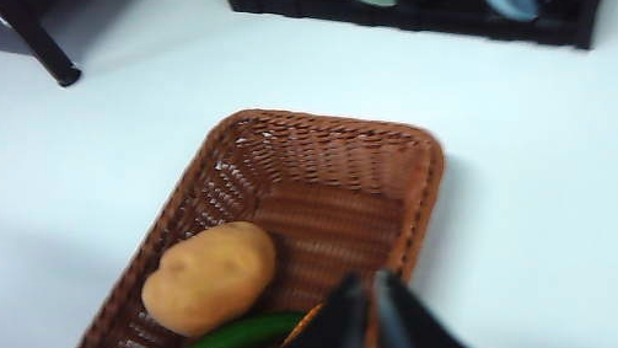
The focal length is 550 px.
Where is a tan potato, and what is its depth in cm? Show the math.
Position in the image: (211, 274)
Edges: (190, 237), (231, 318)
Apparent span = √((231 - 190)² + (318 - 237)²) = 91 px
True span ≈ 6.1 cm
Distance = focal length × true span / apparent span = 550 × 6.1 / 91 = 36.9 cm
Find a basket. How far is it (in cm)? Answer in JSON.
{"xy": [340, 188], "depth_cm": 46.6}
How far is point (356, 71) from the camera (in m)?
0.57
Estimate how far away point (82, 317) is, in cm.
44.6
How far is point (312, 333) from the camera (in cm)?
9.6
